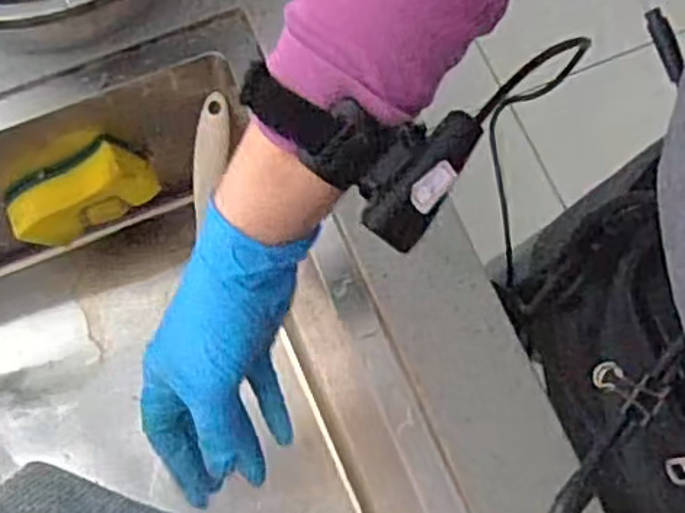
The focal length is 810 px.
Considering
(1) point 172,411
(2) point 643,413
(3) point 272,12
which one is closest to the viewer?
(2) point 643,413

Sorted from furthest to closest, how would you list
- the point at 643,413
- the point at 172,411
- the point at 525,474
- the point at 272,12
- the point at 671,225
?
the point at 272,12 > the point at 525,474 > the point at 172,411 > the point at 643,413 > the point at 671,225

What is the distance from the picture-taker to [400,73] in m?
0.353

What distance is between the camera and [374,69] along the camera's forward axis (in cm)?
35.1

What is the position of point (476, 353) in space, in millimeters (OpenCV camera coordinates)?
(79, 60, 503)

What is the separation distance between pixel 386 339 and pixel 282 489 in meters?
0.238

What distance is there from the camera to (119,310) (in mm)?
701

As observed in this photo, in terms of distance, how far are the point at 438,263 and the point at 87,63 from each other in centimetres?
26.5

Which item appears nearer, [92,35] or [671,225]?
[671,225]

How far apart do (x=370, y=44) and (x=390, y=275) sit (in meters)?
0.193

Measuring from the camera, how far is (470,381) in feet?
1.628

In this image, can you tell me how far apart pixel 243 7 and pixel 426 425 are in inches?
11.84

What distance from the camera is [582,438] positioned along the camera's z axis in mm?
503

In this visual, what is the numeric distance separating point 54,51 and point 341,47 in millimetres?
264

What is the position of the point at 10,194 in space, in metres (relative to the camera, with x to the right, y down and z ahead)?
(-0.255, -0.048, 0.599)

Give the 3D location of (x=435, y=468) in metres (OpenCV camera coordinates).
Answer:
(0.054, 0.126, 0.484)

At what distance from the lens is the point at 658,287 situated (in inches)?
15.52

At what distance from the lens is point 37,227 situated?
594 millimetres

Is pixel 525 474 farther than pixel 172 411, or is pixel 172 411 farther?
pixel 525 474

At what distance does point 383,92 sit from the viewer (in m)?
0.357

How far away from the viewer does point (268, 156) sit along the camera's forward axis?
0.375 metres

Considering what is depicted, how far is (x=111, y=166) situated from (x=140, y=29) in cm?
10.2

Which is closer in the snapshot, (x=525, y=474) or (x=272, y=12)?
(x=525, y=474)
